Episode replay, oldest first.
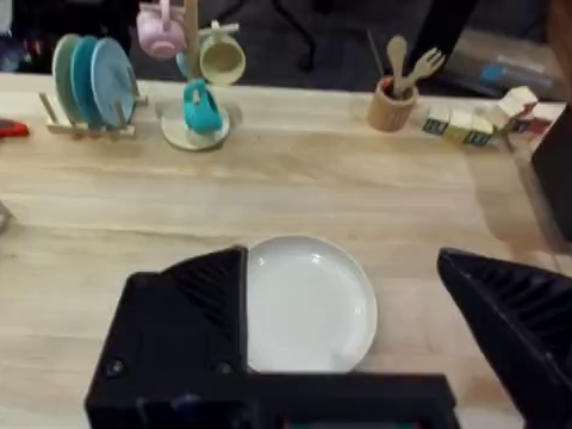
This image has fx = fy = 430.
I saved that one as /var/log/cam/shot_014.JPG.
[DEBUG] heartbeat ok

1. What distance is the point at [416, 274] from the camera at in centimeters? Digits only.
55.5
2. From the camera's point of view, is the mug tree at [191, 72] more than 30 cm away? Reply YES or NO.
YES.
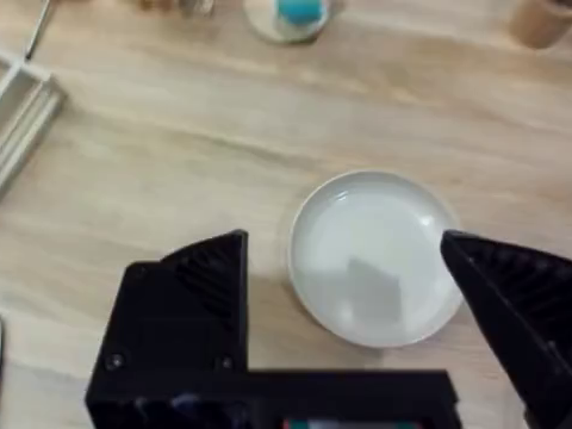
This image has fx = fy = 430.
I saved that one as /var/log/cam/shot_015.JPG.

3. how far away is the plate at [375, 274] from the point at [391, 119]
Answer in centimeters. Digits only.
17.6
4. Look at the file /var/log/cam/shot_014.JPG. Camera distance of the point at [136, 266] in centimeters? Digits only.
51.6
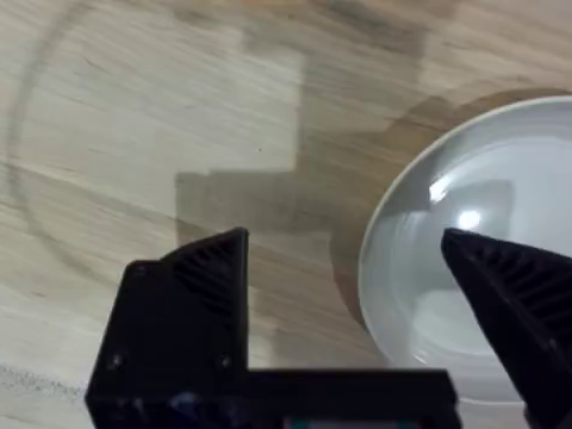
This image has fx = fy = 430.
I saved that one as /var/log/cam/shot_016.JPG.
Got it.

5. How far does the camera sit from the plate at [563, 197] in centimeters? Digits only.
25.2
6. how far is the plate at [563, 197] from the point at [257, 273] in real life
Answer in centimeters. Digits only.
17.3
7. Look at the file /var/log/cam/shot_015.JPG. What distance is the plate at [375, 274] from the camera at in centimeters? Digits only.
45.4
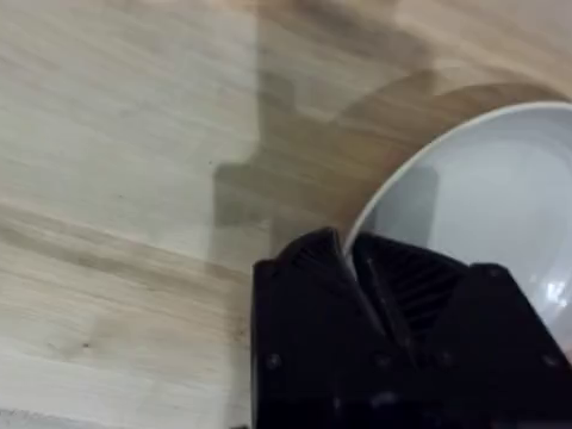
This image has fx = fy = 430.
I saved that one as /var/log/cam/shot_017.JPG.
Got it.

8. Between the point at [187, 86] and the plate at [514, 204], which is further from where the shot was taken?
plate at [514, 204]
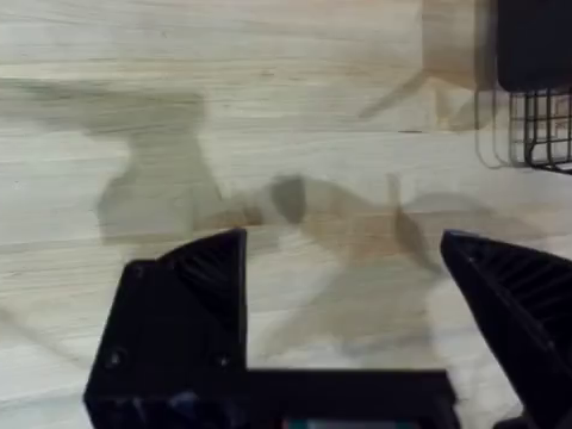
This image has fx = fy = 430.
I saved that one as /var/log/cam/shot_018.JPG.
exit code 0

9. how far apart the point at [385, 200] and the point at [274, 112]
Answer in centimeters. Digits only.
16.0
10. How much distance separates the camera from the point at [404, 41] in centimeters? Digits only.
48.3
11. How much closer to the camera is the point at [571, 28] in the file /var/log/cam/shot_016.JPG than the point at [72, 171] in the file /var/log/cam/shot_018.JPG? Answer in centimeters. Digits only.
13.7
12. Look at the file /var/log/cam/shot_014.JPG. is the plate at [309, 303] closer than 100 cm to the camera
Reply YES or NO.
YES.
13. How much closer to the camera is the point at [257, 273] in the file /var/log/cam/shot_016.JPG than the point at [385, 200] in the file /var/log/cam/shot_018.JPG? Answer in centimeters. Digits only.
23.6
